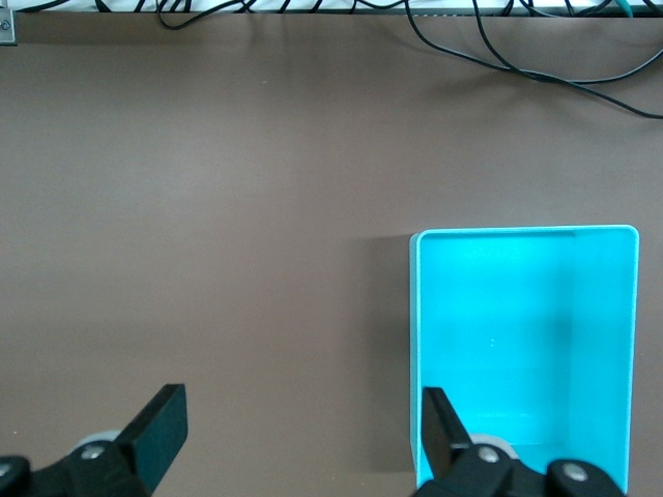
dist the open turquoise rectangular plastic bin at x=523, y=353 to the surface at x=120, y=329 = 55.4 centimeters.
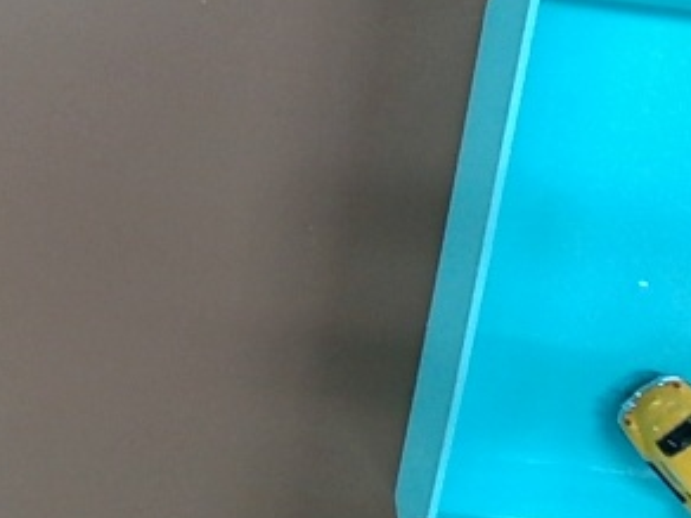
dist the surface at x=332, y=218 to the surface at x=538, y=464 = 18.9 centimeters.
